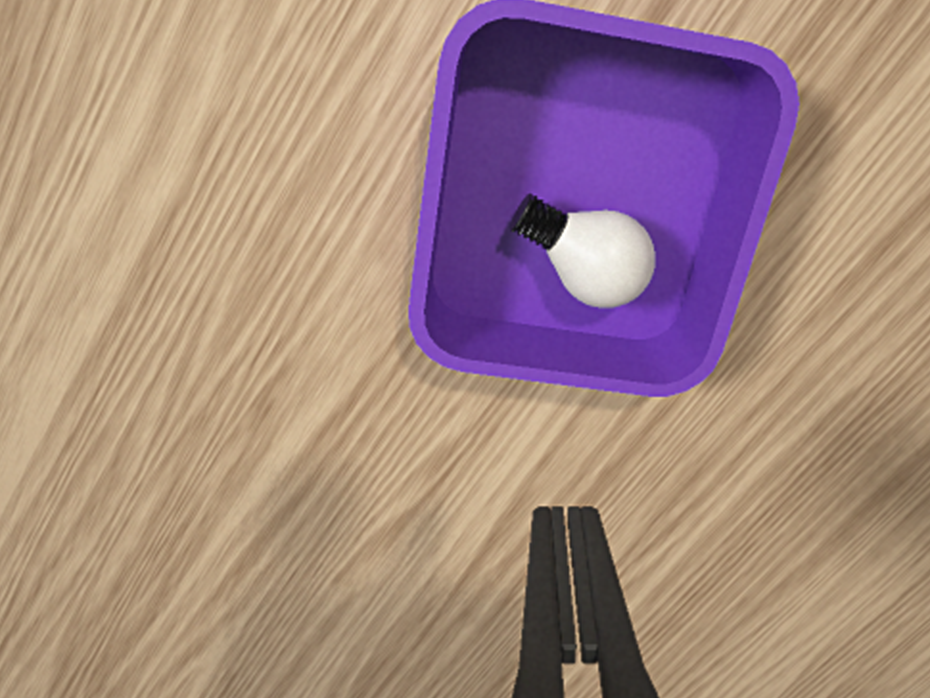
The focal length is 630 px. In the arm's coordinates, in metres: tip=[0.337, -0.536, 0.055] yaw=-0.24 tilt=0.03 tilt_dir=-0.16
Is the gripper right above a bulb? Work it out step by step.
Bulb: pixel (591, 250)
Spot straight below the gripper: (527, 250)
Error right in the image ≈ 0.022 m
Error up in the image ≈ 0.013 m
Image right, in the arm's axes = (cos(yaw), sin(yaw)) = (cos(-0.24), sin(-0.24)) = (0.971, -0.238)
Image up, in the arm's axes = (-sin(yaw), cos(yaw)) = (0.238, 0.971)
Move = error right × image right + error up × image up = 0.022 × (0.971, -0.238) + 0.013 × (0.238, 0.971) = (0.024, 0.007) m
Goal = tip + move = (0.337, -0.536) + (0.024, 0.007) = (0.361, -0.529) m
Length of the move = √(0.024² + 0.007²) = 0.025 m
Lined up (within 0.02 m)? 0.025 ≥ 0.02, so no
